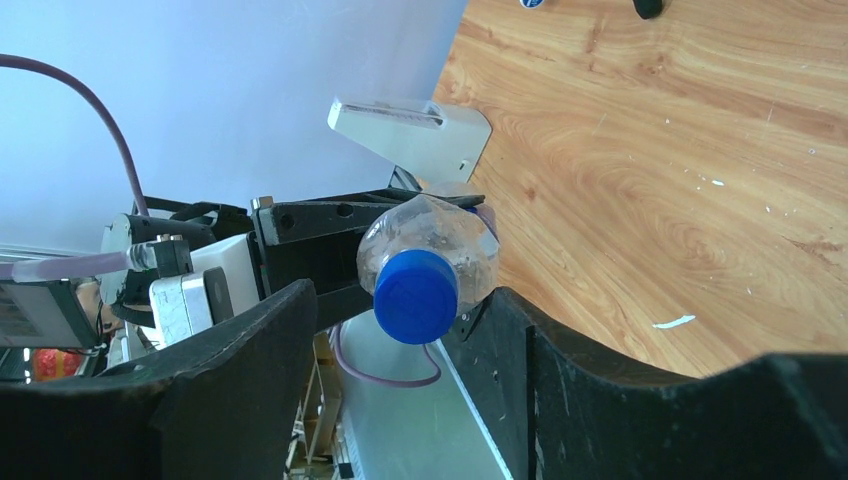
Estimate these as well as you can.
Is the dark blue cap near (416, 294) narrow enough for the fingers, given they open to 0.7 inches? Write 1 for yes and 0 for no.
0
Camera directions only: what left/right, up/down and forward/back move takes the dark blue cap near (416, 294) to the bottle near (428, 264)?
0.2 inches to the right, then 0.4 inches up, then 0.0 inches forward
